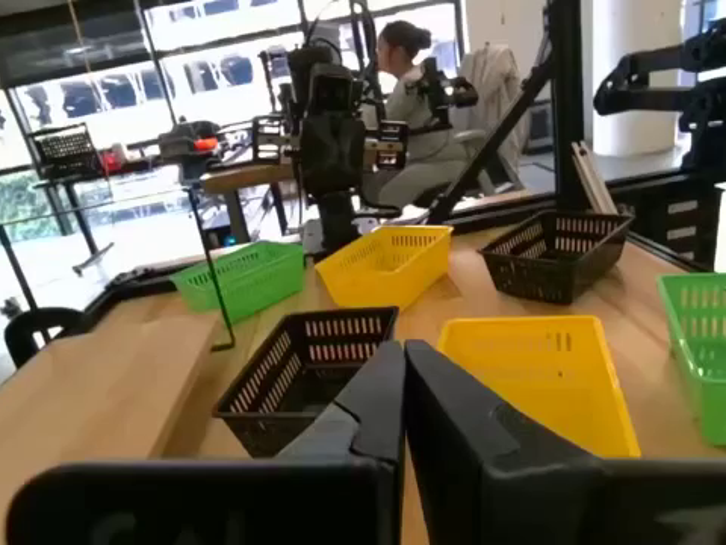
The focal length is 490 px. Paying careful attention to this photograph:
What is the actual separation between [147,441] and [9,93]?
393.8 cm

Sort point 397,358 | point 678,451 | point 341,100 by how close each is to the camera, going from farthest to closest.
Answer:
point 341,100 > point 678,451 > point 397,358

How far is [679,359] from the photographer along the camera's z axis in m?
0.343

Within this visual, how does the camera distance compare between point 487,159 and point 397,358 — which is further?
point 487,159

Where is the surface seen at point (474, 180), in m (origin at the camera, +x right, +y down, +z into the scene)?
(0.171, -0.142, 0.763)

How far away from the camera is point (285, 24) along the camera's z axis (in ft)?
10.940

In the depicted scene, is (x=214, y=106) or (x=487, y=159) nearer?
(x=487, y=159)

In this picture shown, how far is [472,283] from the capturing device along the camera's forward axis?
0.590 meters

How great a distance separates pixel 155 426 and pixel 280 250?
1.188 feet

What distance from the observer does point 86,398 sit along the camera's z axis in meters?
0.406

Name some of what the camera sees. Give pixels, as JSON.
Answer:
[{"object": "person", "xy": [406, 61]}]

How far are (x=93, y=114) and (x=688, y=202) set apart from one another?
3683 mm

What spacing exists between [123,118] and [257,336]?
3.444 meters

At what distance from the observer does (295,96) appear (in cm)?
61.3

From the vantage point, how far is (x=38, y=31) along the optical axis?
10.712ft

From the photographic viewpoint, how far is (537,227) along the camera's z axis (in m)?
0.644

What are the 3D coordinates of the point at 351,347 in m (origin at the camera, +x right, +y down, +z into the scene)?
(-0.011, 0.070, 0.459)

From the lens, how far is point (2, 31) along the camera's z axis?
10.706 ft
